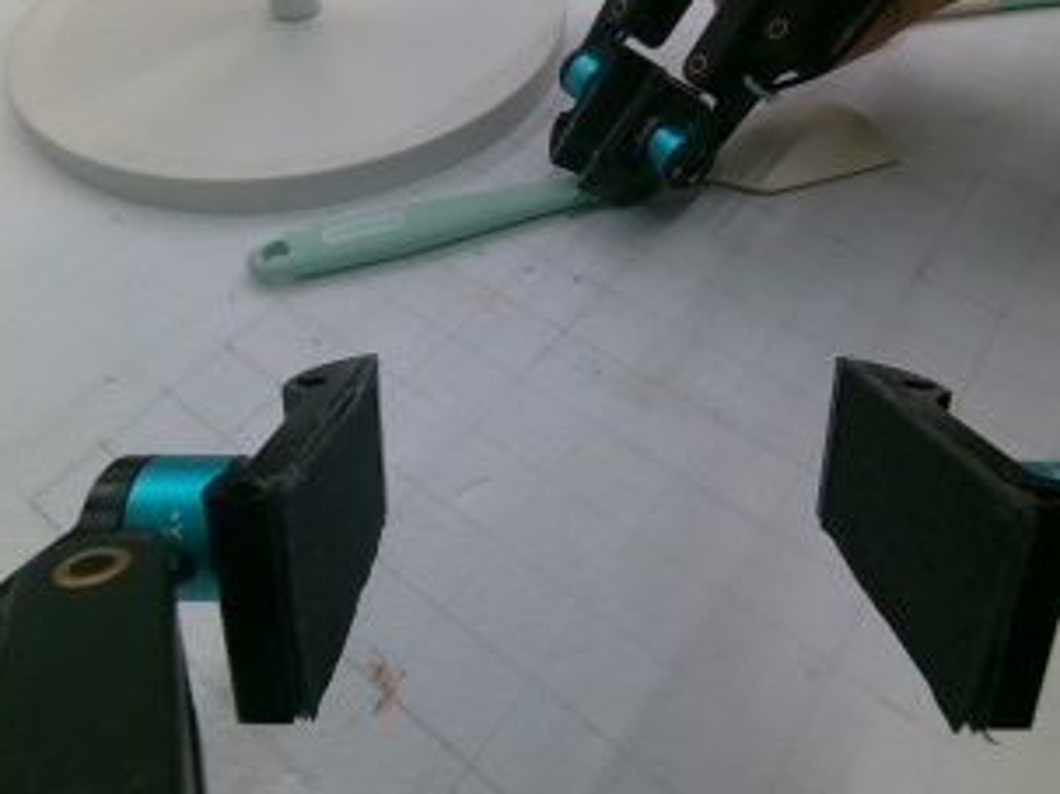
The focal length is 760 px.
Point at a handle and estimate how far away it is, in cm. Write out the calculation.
Pixel: (369, 239)
Endpoints: (248, 265), (579, 191)
Span in pixels = √((579 - 248)² + (265 - 191)²) = 339 px
True span ≈ 10.1 cm
Depth = focal length · true span / span in pixels = 760 · 10.1 / 339 = 22.6 cm
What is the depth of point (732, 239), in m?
0.230
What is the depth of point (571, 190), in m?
0.236
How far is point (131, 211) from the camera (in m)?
0.239
